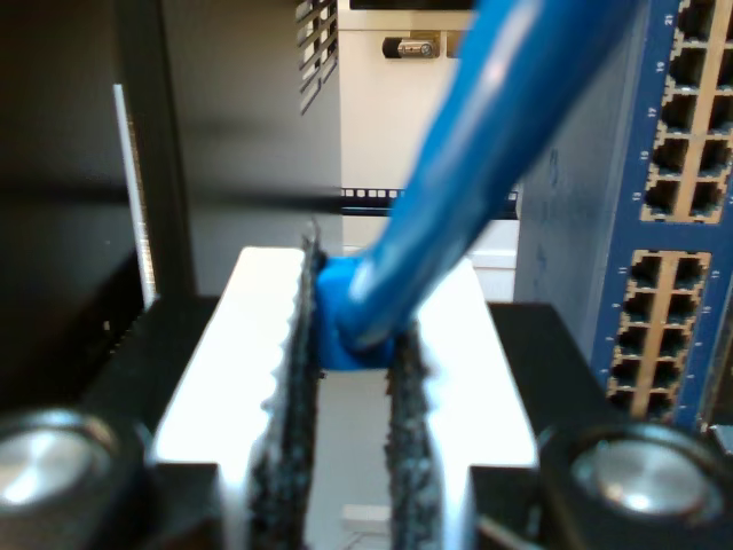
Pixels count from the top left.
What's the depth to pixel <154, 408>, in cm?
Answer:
7.2 centimetres
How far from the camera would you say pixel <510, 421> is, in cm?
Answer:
7.1 centimetres
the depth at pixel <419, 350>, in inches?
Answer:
3.3 inches
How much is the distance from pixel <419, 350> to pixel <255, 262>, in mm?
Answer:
32 millimetres
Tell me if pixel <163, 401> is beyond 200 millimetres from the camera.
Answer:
no
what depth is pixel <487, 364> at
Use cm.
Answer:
8.0 centimetres
